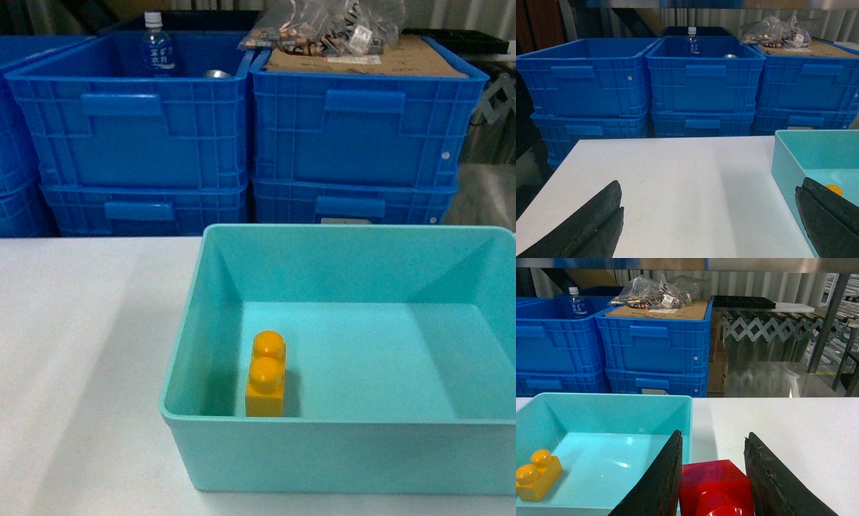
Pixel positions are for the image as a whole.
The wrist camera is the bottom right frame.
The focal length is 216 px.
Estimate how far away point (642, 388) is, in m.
0.674
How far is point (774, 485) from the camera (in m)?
0.070
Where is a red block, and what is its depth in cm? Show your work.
Pixel: (715, 488)
Edge pixels: (679, 487), (751, 487)
Apparent size = 751 - 679 = 72 px
True size ≈ 2.8 cm
Depth = focal length × true size / apparent size = 216 × 2.8 / 72 = 8.4 cm
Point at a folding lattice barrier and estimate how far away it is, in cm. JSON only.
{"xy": [768, 325], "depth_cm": 145.4}
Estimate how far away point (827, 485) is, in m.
0.386
